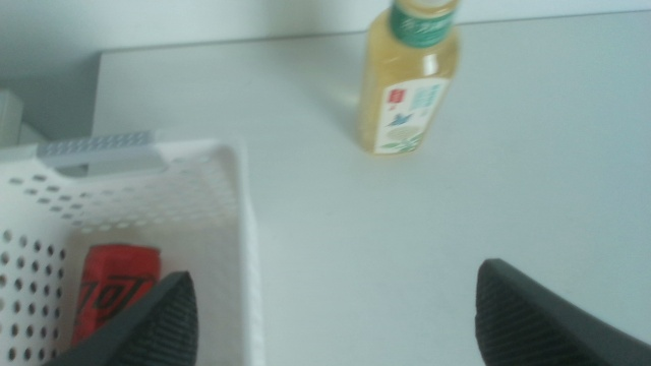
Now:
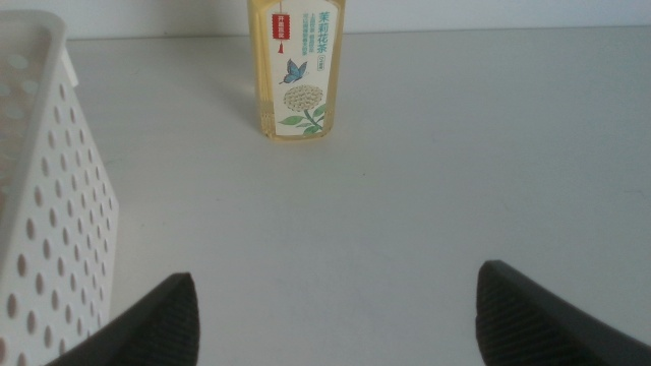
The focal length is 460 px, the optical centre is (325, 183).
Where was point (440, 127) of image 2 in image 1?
[523, 139]
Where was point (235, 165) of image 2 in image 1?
[342, 181]
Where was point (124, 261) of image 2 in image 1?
[266, 270]
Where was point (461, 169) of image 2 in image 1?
[539, 185]
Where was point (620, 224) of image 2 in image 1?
out of view
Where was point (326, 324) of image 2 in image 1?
[422, 327]
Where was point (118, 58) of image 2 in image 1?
[229, 66]
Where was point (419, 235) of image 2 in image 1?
[498, 250]
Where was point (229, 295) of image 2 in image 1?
[348, 300]
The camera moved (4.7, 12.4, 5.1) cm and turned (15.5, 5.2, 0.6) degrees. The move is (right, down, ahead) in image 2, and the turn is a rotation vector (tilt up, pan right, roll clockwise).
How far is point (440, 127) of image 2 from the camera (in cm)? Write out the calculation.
Match in image 1: (523, 139)
Lens distortion: small
Corrected for the turn = (523, 139) rotated by (-15.5, -5.2, -0.6) degrees = (477, 262)
Disparity in y = 262 - 127 = 135 px
Pixels from centre = 262 - 183 = 79 px
Depth = (focal length * move down - pixels from centre * move ahead) / disparity = (460 * 12.4 - 79 * 5.1) / 135 = (5704 - 402.9) / 135 = 5301.1 / 135 = 39.3 cm
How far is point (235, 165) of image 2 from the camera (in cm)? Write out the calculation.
Match in image 1: (342, 181)
Lens distortion: small
Corrected for the turn = (342, 181) rotated by (-15.5, -5.2, -0.6) degrees = (300, 309)
Disparity in y = 309 - 165 = 144 px
Pixels from centre = 309 - 183 = 126 px
Depth = (focal length * move down - pixels from centre * move ahead) / disparity = (460 * 12.4 - 126 * 5.1) / 144 = (5704 - 642.6) / 144 = 5061.4 / 144 = 35.1 cm
